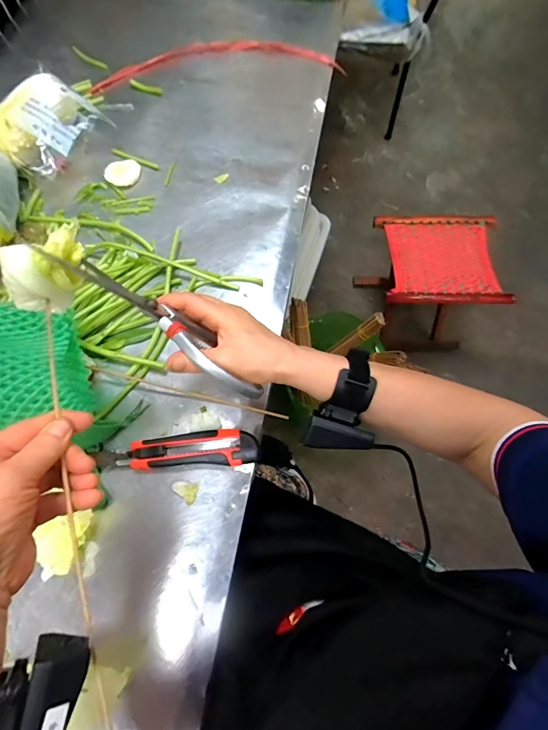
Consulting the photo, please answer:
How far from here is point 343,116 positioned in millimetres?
1528

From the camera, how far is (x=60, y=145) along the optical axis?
0.540 meters

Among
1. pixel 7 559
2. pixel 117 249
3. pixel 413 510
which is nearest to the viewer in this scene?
pixel 7 559

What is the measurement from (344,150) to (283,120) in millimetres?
970

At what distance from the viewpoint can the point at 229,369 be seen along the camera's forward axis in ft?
1.128

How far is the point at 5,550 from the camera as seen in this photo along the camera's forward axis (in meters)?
0.203

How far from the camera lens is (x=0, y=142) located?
1.742 ft

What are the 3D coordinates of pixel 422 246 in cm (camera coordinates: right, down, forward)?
(37.0, -29.5, 95.8)

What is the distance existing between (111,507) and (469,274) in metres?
0.904

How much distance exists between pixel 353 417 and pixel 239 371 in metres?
0.120

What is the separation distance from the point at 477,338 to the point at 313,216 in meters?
0.617

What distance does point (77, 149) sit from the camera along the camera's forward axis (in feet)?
1.957

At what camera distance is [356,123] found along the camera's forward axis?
59.58 inches

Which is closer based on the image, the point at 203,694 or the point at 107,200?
the point at 203,694

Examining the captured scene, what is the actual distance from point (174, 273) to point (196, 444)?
0.236m

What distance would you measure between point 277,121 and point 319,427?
1.718 feet

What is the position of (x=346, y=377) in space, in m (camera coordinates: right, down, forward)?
(0.066, 0.012, 0.353)

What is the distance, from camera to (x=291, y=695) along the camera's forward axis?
29.7 centimetres

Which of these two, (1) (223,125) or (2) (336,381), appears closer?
(2) (336,381)

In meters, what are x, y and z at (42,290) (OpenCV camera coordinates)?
(-0.174, -0.056, 0.289)

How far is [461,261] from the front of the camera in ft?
3.071

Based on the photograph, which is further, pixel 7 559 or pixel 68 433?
pixel 68 433

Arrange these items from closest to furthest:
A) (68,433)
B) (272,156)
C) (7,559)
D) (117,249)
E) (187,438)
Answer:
(7,559) < (68,433) < (187,438) < (117,249) < (272,156)
